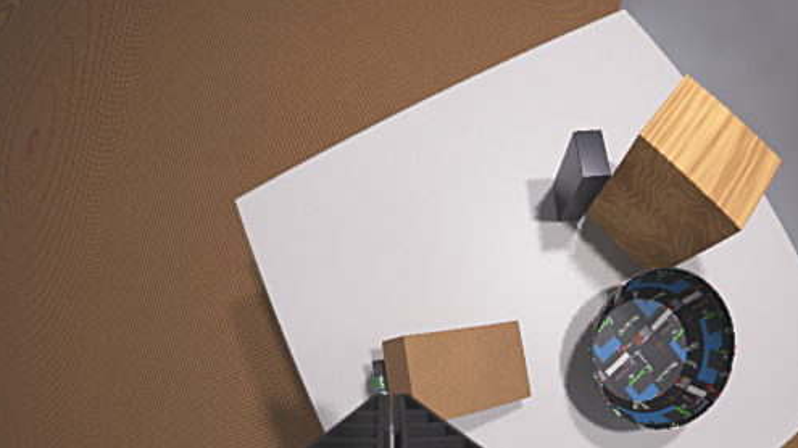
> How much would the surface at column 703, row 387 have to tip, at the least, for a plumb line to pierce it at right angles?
77 degrees
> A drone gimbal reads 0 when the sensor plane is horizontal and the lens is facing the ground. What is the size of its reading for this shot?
19 degrees
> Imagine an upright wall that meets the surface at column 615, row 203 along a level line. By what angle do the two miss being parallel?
0 degrees
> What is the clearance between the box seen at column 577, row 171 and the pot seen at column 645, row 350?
10.0 centimetres
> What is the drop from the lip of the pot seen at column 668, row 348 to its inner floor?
9.1 centimetres
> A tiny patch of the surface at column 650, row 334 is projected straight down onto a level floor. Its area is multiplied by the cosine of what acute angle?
0 degrees
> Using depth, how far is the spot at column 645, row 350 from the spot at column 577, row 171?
26.2 centimetres
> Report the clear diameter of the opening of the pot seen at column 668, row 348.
18.1 centimetres
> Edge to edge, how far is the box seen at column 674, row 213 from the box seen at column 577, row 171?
0.8 centimetres
